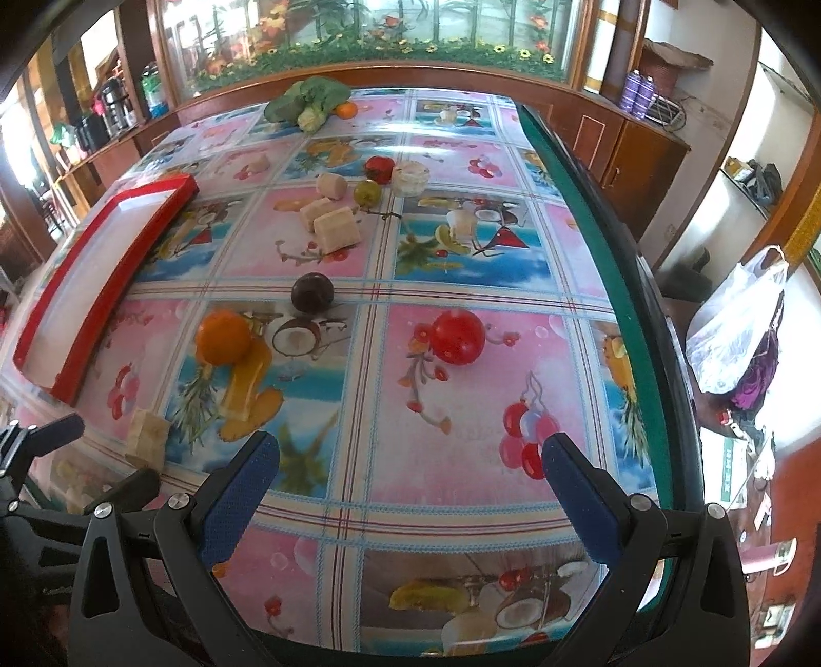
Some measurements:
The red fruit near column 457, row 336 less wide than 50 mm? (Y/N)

Y.

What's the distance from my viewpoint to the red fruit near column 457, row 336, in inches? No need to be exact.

7

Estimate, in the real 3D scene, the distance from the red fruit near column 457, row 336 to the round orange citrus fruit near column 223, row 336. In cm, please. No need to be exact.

14

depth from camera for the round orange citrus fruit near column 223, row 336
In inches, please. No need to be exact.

7

